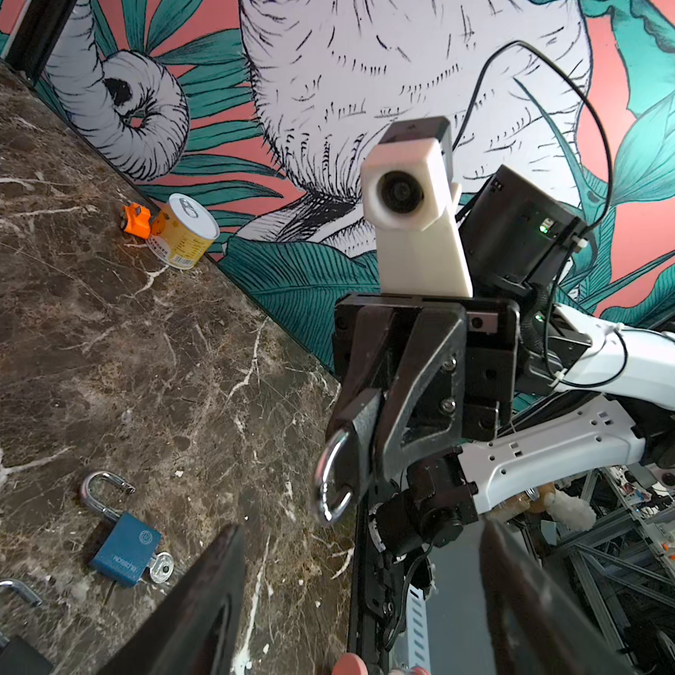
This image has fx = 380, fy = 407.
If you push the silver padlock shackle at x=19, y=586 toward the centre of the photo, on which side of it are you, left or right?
left
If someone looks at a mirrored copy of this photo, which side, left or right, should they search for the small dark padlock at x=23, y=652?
right
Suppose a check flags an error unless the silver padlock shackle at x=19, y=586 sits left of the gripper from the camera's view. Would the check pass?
yes
